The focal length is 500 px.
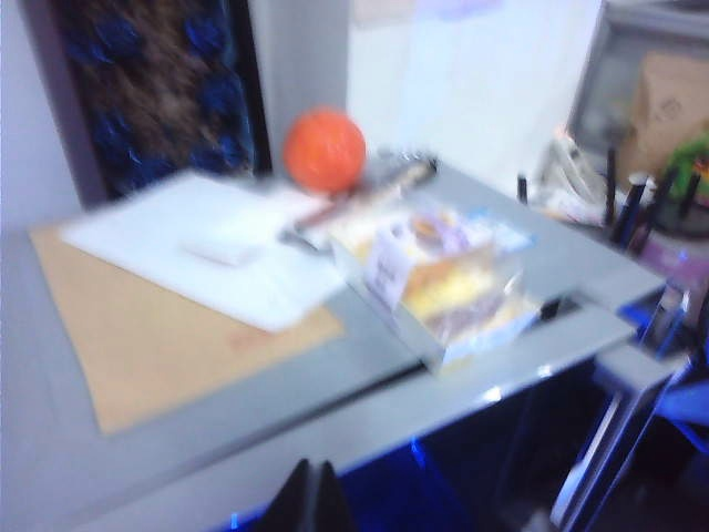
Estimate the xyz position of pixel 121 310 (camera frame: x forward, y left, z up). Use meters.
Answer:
(0.324, 0.156, -0.028)

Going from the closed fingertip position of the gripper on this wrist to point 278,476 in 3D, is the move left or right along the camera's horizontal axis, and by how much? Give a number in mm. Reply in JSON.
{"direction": "left", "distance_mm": 31}

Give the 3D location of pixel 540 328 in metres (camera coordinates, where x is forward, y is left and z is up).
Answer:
(0.339, -0.119, -0.041)

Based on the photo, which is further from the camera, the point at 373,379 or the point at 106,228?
the point at 106,228

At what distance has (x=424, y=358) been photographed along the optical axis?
298 mm

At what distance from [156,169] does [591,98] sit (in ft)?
3.35

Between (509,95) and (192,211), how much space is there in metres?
0.67

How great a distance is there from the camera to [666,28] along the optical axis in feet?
3.32

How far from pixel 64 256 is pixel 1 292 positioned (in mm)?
48

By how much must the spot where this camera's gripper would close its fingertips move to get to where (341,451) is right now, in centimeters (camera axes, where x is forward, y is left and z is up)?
(15.5, 0.2, -5.4)

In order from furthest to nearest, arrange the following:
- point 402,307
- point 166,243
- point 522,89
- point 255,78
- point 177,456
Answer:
point 522,89 > point 255,78 > point 166,243 > point 402,307 > point 177,456

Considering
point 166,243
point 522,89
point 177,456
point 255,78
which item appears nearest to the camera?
point 177,456

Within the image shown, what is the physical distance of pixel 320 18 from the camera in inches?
25.92

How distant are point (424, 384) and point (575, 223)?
2.523 ft

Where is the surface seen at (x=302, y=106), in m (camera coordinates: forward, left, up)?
(0.758, 0.092, 0.241)

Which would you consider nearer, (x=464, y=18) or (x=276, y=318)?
(x=276, y=318)

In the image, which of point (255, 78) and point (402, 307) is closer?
point (402, 307)

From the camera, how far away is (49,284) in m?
0.34

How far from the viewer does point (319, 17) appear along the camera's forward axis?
65.9 centimetres

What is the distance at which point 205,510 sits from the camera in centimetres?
22.1

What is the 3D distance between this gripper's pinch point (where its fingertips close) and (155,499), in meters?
0.17

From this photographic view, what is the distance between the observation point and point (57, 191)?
67.2 cm

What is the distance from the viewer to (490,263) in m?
0.32

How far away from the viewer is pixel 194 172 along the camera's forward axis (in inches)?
24.31

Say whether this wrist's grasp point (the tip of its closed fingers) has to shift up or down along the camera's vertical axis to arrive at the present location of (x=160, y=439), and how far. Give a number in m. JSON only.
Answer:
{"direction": "down", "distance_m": 0.047}

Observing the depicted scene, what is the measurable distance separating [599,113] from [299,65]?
794 millimetres

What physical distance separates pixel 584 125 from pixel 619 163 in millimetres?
199
